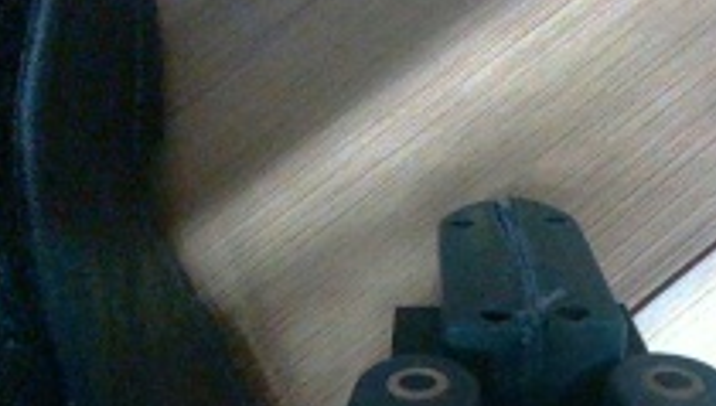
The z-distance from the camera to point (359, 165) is 5.2 inches.
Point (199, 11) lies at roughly 6.2 inches from the camera.
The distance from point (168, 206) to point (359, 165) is 1.5 inches.
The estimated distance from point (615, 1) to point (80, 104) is 3.6 inches.
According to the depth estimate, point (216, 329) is 5.0 inches from the camera.
